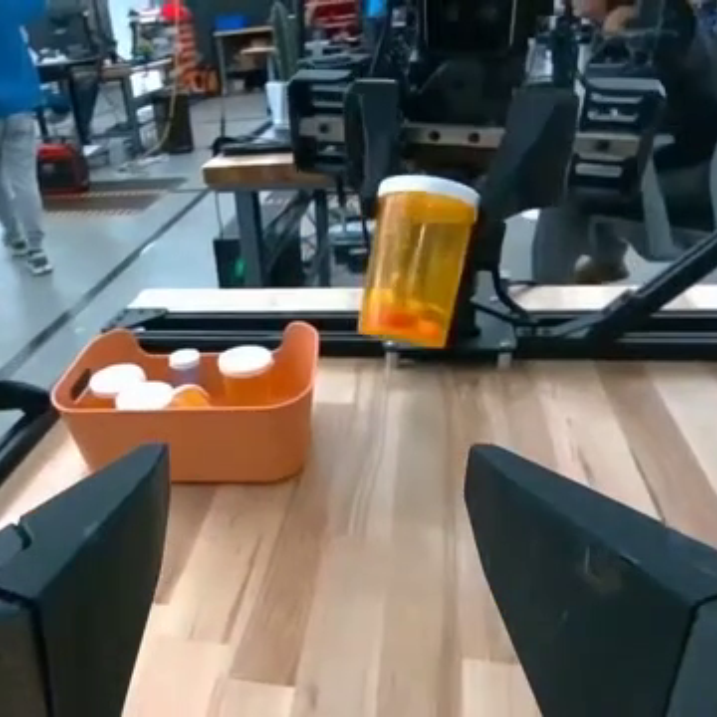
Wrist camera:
Question: Stitching this image onto the right end of a panorama, would the bottle at pixel (114, 377) sit nearer the stitch line than the far edge?
Answer: yes

Question: An arm moving in from the image's left side grabs the first object it reaches horizontally. Which is it, the white cap at pixel (247, 359) or the bottle at pixel (114, 377)?
Answer: the bottle

Question: For someone standing behind the camera and looking the same way, is the orange bin at pixel (238, 445) to their right or left?
Answer: left

Question: If a hand at the photo's centre retreats from the orange bin at pixel (238, 445), does it go left or right?
Answer: right

